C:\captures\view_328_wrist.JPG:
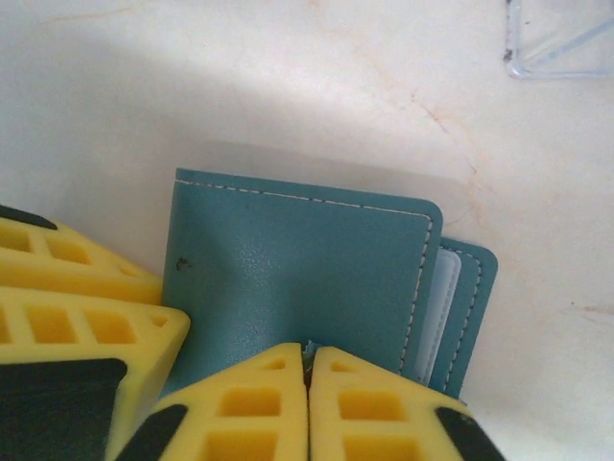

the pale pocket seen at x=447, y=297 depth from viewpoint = 0.095 m
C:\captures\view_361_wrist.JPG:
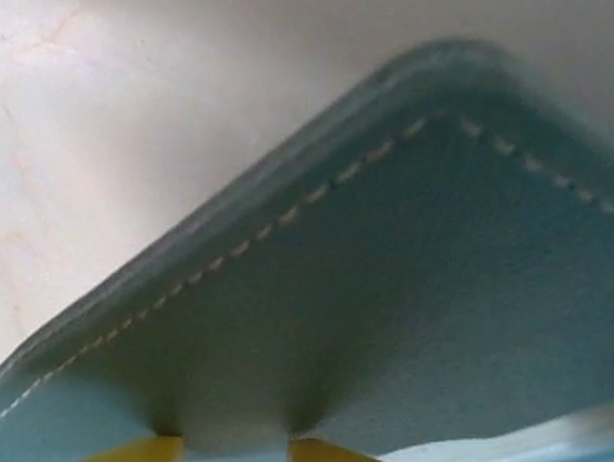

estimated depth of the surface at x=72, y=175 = 0.145 m
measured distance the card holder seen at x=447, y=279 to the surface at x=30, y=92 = 0.108 m
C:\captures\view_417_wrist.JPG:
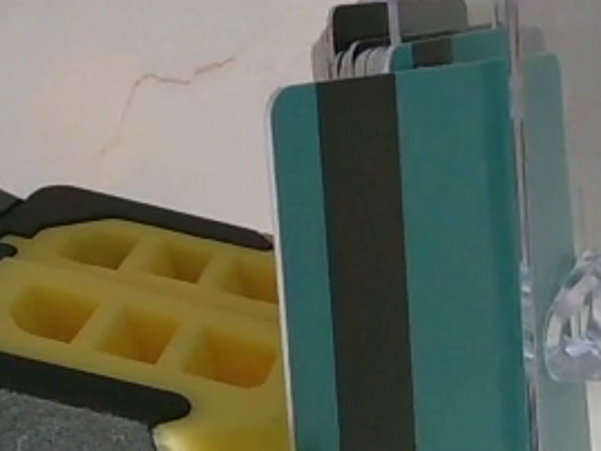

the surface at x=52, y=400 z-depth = 0.097 m
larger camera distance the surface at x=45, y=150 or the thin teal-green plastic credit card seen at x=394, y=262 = the surface at x=45, y=150
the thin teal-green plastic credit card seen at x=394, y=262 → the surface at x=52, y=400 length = 0.040 m
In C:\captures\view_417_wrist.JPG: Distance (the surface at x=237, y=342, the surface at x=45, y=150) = 0.358 m
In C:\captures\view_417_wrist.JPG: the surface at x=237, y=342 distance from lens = 0.114 m
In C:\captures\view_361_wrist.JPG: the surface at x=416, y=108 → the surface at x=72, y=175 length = 0.110 m
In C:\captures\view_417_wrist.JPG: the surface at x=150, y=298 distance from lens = 0.118 m
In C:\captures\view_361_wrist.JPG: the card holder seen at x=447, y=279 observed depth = 0.068 m
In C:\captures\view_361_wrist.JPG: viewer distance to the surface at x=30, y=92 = 0.142 m
